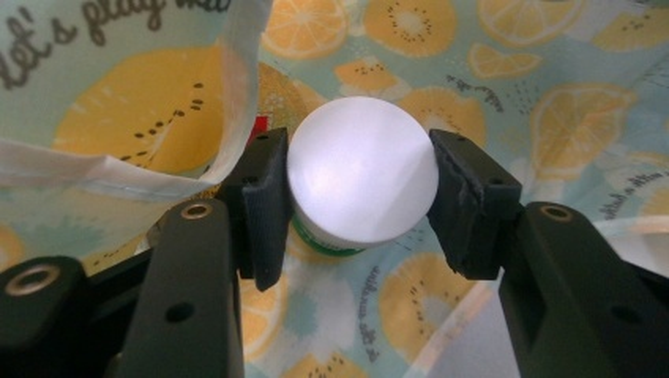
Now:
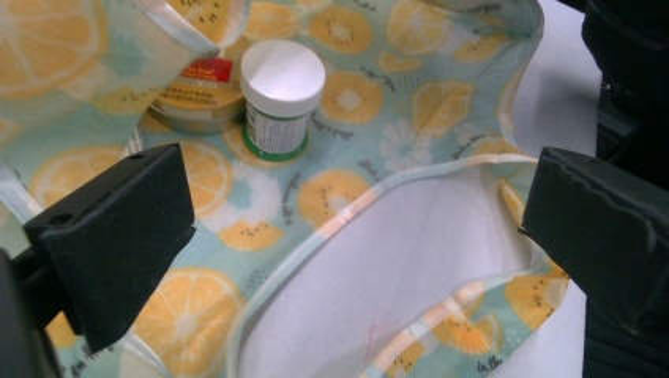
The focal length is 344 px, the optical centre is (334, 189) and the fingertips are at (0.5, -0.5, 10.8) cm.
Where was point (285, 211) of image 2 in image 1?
[364, 333]
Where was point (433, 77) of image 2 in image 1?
[560, 82]
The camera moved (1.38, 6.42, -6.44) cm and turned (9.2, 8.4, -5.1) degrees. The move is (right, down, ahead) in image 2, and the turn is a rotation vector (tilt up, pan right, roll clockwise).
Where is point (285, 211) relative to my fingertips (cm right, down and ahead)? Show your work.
In image 1: (364, 333)
Lens distortion: small
With the camera's turn undone = (364, 333) rotated by (-9.2, -8.4, 5.1) degrees = (297, 403)
Disparity in y = 403 - 211 = 192 px
Pixels from centre = 403 - 189 = 214 px
Depth = (focal length * move down - pixels from centre * move ahead) / disparity = (344 * 6.42 - 214 * (-6.44)) / 192 = (2208.48 - (-1378.16)) / 192 = 3586.64 / 192 = 18.7 cm
Right of the camera = (x - centre x) * depth / focal length = (285 - 334) * 18.7 / 344 = -2.7 cm
Down from the camera = (y - centre y) * depth / focal length = (211 - 189) * 18.7 / 344 = 1.2 cm
Offset = (right, down, depth) - fingertips = (-2.7, 1.2, 18.7) - (0.5, -0.5, 10.8) = (-3.2, 1.7, 7.9) cm
If I closed now, would that point be between the fingertips? no
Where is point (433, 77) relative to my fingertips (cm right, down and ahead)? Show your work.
In image 1: (560, 82)
Lens distortion: small
With the camera's turn undone = (560, 82) rotated by (-9.2, -8.4, 5.1) degrees = (494, 162)
Disparity in y = 162 - 77 = 85 px
Pixels from centre = 162 - 189 = -27 px
Depth = (focal length * move down - pixels from centre * move ahead) / disparity = (344 * 6.42 - (-27) * (-6.44)) / 85 = (2208.48 - 173.88) / 85 = 2034.6 / 85 = 23.9 cm
Right of the camera = (x - centre x) * depth / focal length = (433 - 334) * 23.9 / 344 = 6.9 cm
Down from the camera = (y - centre y) * depth / focal length = (77 - 189) * 23.9 / 344 = -7.8 cm
Offset = (right, down, depth) - fingertips = (6.9, -7.8, 23.9) - (0.5, -0.5, 10.8) = (6.4, -7.3, 13.1) cm
If I closed now, would that point be between the fingertips? no
